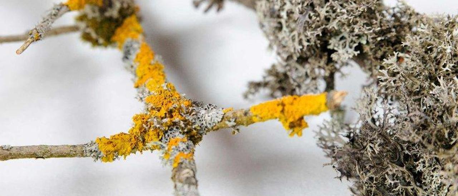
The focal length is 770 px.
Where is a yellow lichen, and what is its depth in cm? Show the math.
Location: (291, 111)
Edge pixels: (253, 115), (326, 106)
Span in pixels = √((326 - 253)² + (115 - 106)²) = 74 px
Physical span ≈ 2.7 cm
Distance = focal length · physical span / span in pixels = 770 · 2.7 / 74 = 28.1 cm
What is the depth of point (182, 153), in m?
0.275
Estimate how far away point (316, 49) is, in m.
0.339
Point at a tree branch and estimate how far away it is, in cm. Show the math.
Location: (248, 118)
Edge pixels: (210, 130), (346, 95)
Span in pixels = √((346 - 210)² + (130 - 95)²) = 140 px
Physical span ≈ 5.1 cm
Distance = focal length · physical span / span in pixels = 770 · 5.1 / 140 = 28.0 cm
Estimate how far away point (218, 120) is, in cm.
28.4
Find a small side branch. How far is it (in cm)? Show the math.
Location: (43, 26)
Edge pixels: (17, 53), (64, 4)
Span in pixels = √((64 - 17)² + (53 - 4)²) = 68 px
Physical span ≈ 2.8 cm
Distance = focal length · physical span / span in pixels = 770 · 2.8 / 68 = 31.7 cm
